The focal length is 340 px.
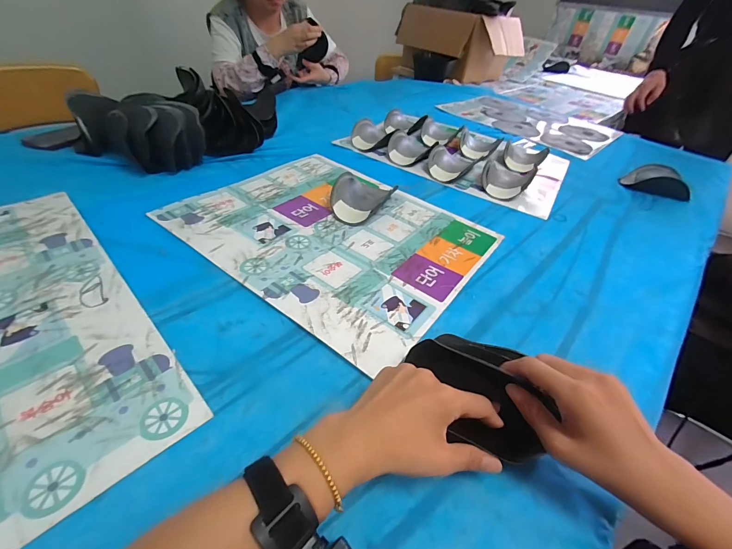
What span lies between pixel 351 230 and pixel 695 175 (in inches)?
41.92

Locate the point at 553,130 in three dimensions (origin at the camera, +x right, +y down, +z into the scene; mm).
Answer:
(655, -504, 1188)

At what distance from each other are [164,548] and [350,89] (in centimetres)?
144.3

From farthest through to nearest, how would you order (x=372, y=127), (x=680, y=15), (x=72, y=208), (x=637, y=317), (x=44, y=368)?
(x=680, y=15) > (x=372, y=127) > (x=72, y=208) > (x=637, y=317) > (x=44, y=368)

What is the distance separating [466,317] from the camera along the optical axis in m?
0.450

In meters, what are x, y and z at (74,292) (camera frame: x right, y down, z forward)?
(-0.361, 0.022, 0.420)

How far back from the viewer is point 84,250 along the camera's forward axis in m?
0.476

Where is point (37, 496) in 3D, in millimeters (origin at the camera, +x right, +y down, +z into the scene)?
(-259, 175, 267)

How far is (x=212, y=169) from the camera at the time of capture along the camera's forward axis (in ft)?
2.358

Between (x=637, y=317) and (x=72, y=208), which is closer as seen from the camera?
(x=637, y=317)

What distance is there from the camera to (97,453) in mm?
293

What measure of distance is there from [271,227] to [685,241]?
79.2cm

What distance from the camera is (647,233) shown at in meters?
0.675

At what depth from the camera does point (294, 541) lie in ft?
0.691

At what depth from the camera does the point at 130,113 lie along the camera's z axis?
2.120ft

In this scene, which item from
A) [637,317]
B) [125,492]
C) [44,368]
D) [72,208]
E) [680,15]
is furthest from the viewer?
[680,15]

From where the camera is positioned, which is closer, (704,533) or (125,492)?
(704,533)

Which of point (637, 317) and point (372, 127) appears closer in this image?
point (637, 317)

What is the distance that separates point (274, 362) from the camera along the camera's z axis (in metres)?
0.378

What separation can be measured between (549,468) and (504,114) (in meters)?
1.315

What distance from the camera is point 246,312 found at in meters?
0.423

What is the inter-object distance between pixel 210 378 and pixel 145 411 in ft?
0.199

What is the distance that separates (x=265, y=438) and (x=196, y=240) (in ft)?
1.082
